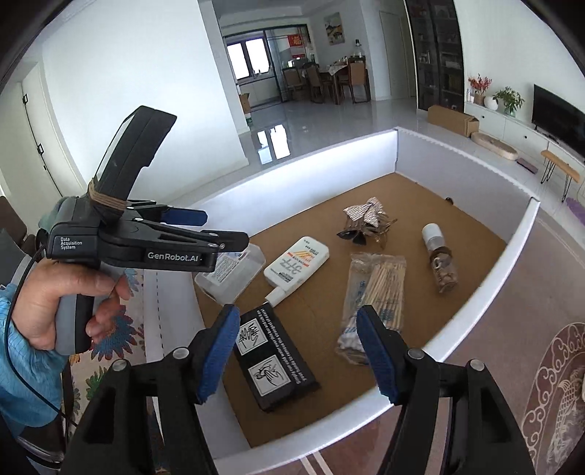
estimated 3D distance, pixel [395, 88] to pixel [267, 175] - 475.5 centimetres
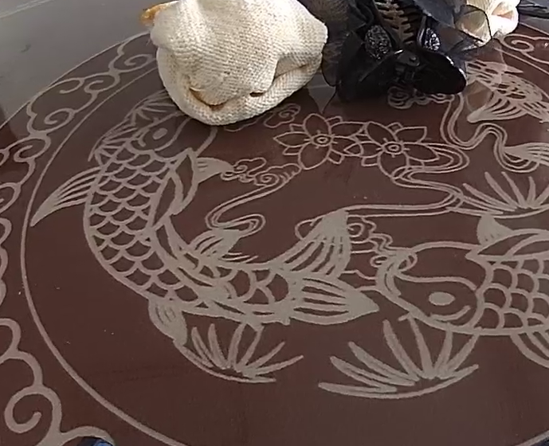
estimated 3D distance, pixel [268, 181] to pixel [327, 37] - 6.9 centimetres
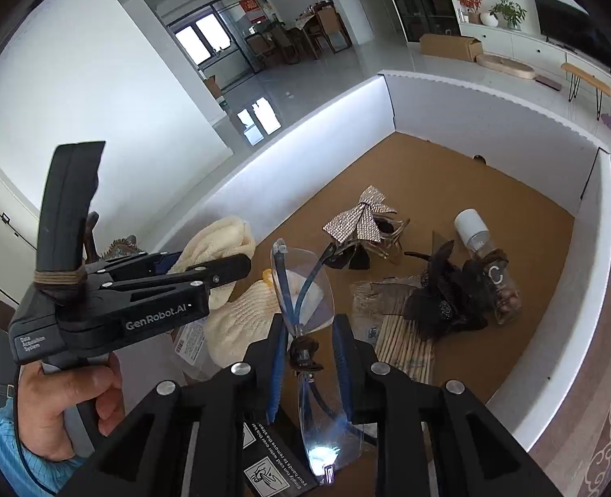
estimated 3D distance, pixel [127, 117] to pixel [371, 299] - 188.8 centimetres
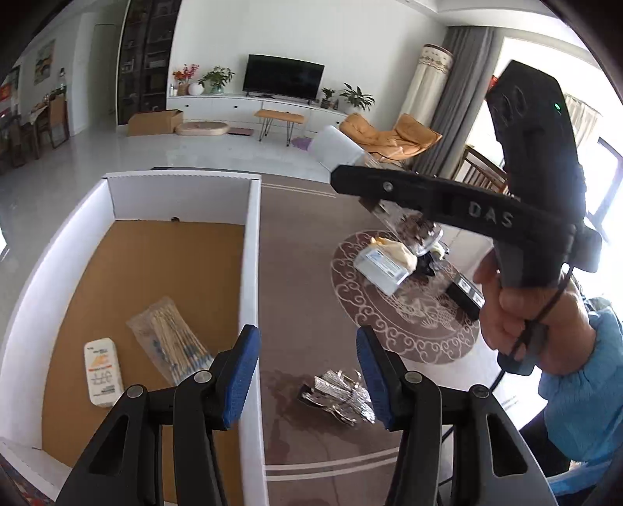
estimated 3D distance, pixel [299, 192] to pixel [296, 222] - 13.3 centimetres
